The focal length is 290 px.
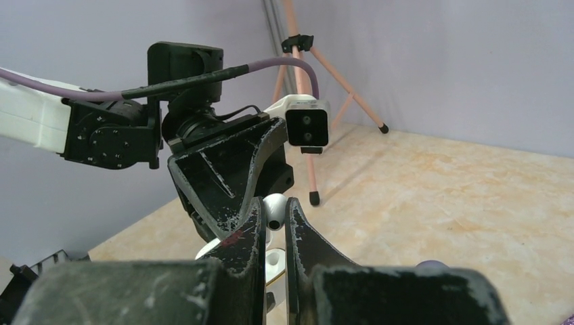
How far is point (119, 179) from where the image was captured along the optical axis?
68.9 centimetres

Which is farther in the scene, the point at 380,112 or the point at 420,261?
the point at 380,112

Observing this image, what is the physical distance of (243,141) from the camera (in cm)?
23.7

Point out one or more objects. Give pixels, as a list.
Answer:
- white earbud [274, 208]

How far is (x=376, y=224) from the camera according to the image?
48.6cm

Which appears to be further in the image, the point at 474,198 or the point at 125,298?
the point at 474,198

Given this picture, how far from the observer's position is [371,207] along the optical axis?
524 millimetres

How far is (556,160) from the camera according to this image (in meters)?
0.510

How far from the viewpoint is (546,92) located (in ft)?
1.614

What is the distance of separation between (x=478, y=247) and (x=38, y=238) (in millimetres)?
821

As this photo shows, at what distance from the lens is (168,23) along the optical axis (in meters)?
0.679

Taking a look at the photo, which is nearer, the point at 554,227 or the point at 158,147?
the point at 158,147

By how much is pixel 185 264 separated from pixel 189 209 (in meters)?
0.214

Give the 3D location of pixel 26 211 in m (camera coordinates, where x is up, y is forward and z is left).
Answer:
(-0.096, 0.589, 0.531)

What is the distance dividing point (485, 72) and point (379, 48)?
23.0 cm

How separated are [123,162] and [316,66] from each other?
681 mm

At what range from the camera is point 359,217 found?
0.509m

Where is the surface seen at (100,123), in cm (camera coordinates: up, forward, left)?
(3.7, 26.0, 16.7)
